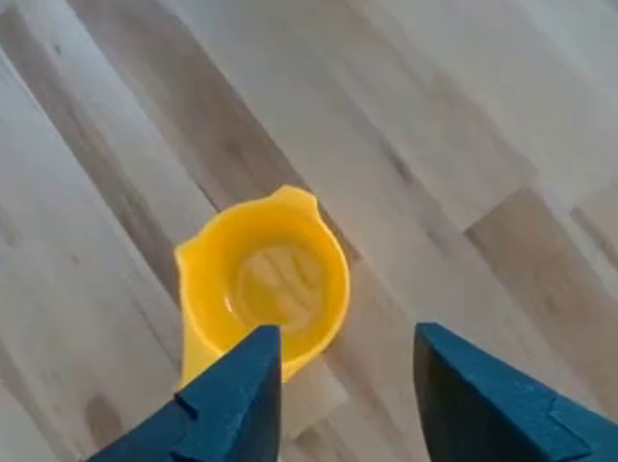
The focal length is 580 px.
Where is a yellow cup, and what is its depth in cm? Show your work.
Location: (262, 262)
Opposite edges: (181, 288), (348, 280)
Span in pixels = sqrt((348 - 181)^2 + (288 - 280)^2) = 167 px
Actual span ≈ 7.3 cm
Distance from the camera = focal length * actual span / span in pixels = 580 * 7.3 / 167 = 25.4 cm
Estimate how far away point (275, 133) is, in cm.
28.9
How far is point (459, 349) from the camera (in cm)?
9.3
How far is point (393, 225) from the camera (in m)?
0.28
